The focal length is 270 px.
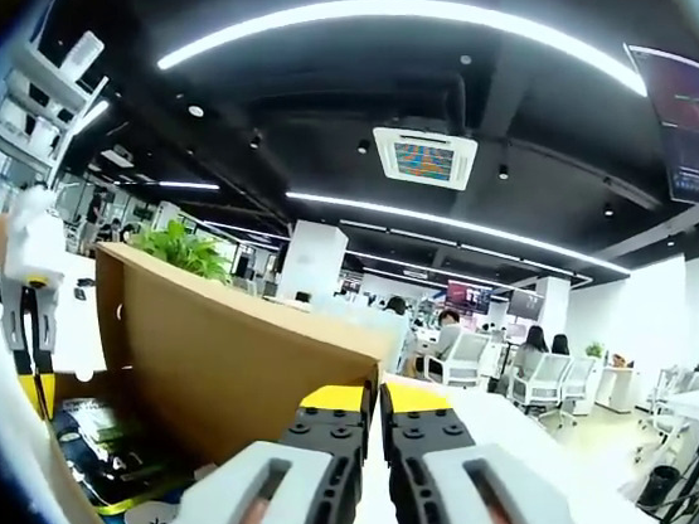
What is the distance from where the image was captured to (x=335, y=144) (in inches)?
114.27

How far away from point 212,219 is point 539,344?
6.000m

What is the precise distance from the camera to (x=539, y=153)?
2.024 metres

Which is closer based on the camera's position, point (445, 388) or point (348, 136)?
point (445, 388)

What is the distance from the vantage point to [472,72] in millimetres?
1517

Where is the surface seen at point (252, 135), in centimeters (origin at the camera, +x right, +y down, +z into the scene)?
(-127.8, -163.0, 299.5)

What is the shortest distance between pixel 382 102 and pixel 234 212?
3860 mm

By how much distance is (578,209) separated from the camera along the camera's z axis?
2.520 metres

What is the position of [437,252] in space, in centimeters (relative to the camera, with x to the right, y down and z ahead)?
(168.9, -18.1, 489.6)

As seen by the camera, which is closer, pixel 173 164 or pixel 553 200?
pixel 553 200

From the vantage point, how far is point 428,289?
4.977 metres

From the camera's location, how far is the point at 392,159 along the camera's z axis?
2.599m

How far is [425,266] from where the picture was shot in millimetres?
4970

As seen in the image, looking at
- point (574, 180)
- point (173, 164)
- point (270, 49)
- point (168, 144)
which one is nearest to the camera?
point (270, 49)

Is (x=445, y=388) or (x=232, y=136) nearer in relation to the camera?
(x=445, y=388)

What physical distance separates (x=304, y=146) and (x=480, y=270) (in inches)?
158.04

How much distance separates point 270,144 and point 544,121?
318.6cm

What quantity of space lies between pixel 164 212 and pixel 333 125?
476.5cm

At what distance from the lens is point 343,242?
5.128 m

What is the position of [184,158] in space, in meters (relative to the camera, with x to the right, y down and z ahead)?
(-2.952, -1.818, 3.768)

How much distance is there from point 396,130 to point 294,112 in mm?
1162

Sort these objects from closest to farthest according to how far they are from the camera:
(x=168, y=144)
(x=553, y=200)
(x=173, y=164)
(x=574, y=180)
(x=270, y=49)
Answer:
1. (x=270, y=49)
2. (x=574, y=180)
3. (x=553, y=200)
4. (x=168, y=144)
5. (x=173, y=164)

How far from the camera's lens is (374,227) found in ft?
15.981
